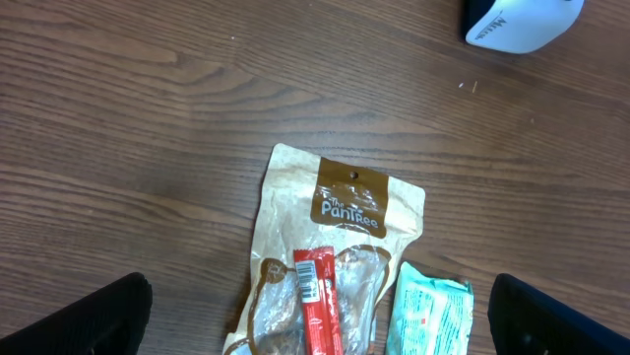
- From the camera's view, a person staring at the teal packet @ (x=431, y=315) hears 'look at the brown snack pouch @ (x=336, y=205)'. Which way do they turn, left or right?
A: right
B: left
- B
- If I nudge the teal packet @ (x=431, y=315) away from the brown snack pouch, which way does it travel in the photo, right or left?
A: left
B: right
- B
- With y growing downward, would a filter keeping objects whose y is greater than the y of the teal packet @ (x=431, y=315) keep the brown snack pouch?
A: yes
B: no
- B
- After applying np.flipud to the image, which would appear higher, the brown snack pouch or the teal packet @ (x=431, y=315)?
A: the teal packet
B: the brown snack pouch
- A
